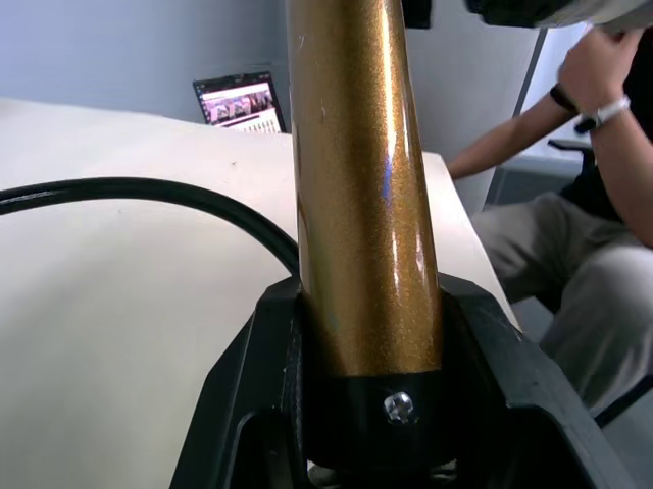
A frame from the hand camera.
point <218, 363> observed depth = 6.5 centimeters
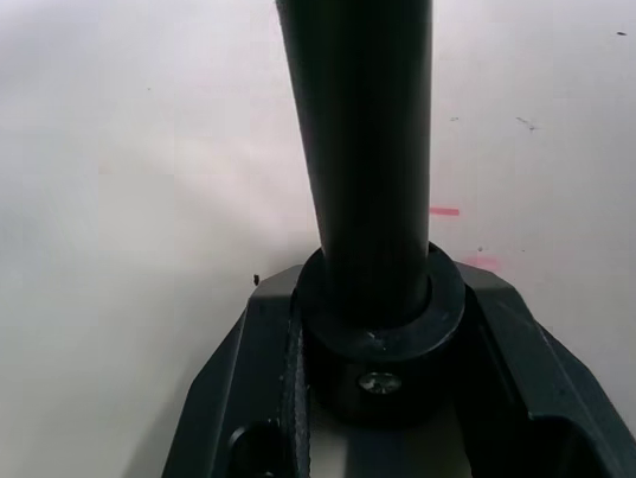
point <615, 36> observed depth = 16.8 centimeters
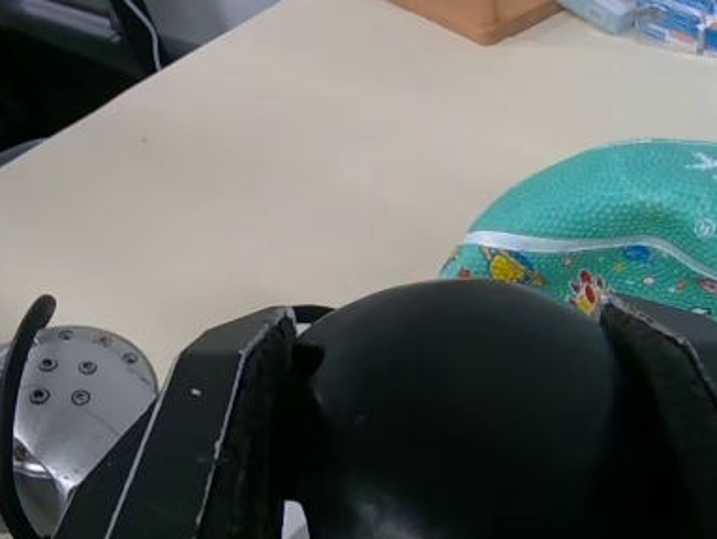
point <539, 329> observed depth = 8.2 centimeters
